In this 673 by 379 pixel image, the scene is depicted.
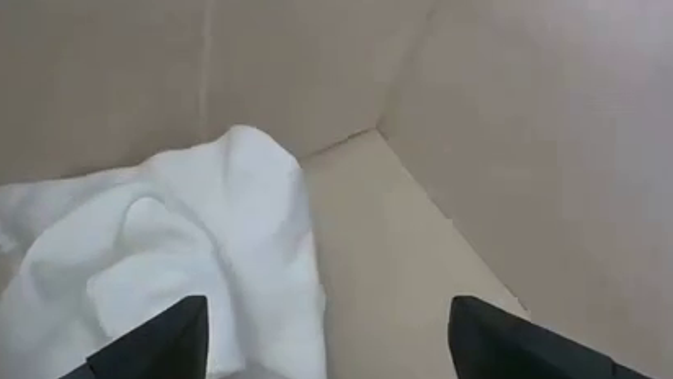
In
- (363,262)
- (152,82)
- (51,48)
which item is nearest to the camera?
(51,48)

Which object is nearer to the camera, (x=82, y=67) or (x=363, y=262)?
(x=82, y=67)

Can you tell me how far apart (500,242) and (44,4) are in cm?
27.2

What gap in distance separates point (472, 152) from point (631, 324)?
0.406 ft

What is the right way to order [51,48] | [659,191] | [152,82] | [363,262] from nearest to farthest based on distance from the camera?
[51,48]
[152,82]
[659,191]
[363,262]

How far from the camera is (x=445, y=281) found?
0.326m

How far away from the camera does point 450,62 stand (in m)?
0.304

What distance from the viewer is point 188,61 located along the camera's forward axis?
0.206 metres

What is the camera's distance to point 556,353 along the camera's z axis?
80mm

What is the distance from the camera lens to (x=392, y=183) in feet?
1.165

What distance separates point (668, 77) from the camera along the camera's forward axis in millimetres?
228

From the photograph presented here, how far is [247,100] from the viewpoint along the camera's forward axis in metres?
0.252

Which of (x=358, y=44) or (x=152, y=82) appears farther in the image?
(x=358, y=44)

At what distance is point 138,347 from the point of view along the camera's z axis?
75 mm

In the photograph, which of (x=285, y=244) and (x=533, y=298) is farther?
(x=533, y=298)

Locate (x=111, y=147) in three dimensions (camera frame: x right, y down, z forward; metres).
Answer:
(-0.095, -0.018, 0.216)

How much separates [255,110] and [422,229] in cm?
13.9

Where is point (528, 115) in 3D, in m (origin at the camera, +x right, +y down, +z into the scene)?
(0.096, -0.037, 0.283)

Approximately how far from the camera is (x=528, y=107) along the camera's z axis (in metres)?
0.281

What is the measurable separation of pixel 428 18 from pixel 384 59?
0.031 metres

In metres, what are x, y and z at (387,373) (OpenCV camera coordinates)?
(0.027, 0.099, 0.282)

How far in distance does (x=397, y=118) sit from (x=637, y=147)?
0.143 metres

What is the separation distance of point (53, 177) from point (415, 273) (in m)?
0.208
